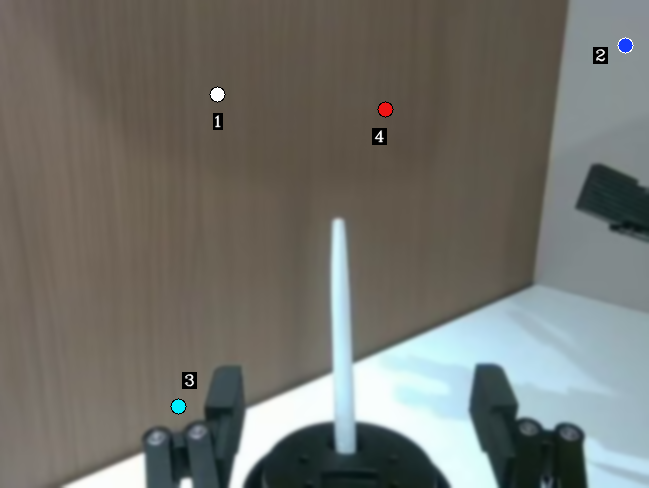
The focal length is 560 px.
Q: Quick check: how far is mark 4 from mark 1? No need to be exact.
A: around 18 cm
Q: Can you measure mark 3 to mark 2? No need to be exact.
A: around 65 cm
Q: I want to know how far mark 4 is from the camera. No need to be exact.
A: around 51 cm
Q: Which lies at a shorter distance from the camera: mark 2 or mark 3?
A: mark 3
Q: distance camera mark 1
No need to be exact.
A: around 39 cm
